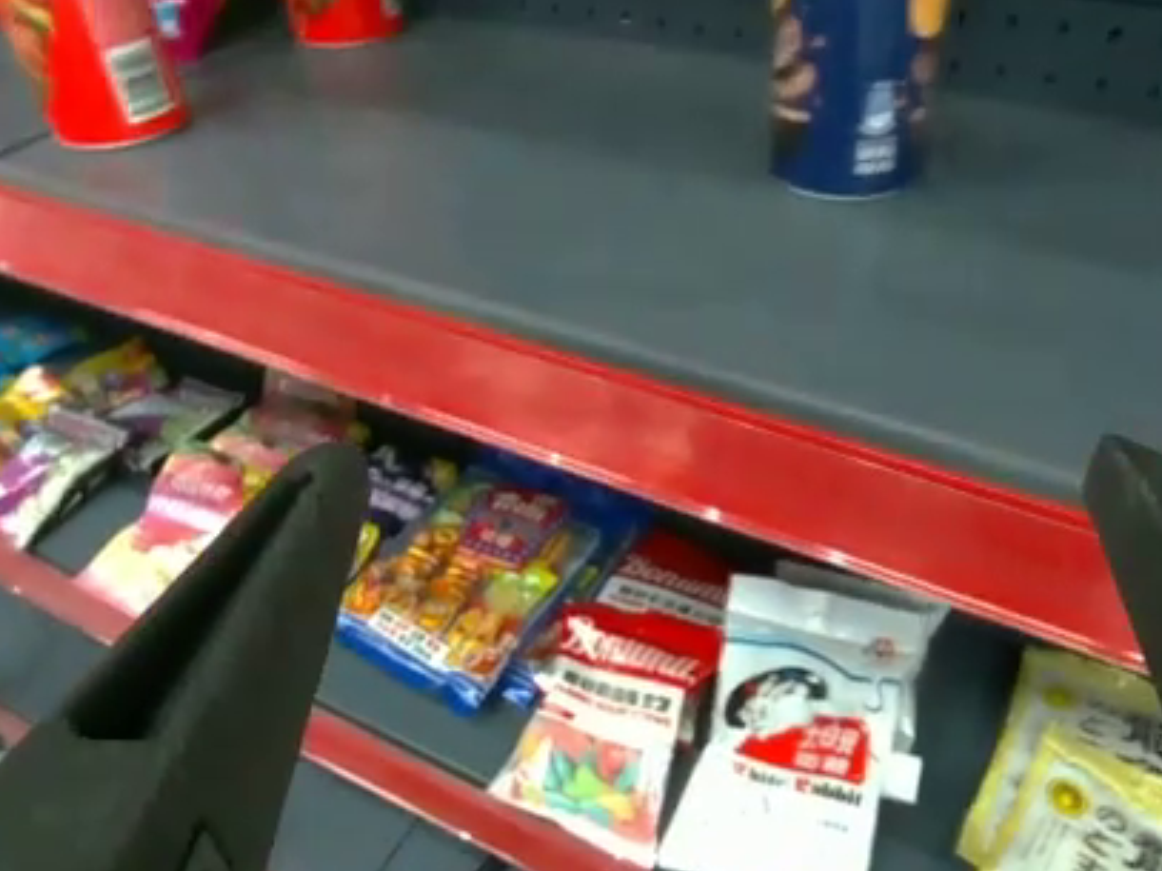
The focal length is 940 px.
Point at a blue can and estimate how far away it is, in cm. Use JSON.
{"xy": [849, 89], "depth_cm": 37.4}
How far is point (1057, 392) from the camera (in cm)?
30.6
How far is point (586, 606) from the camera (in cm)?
73.4
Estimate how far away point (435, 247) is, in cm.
38.5
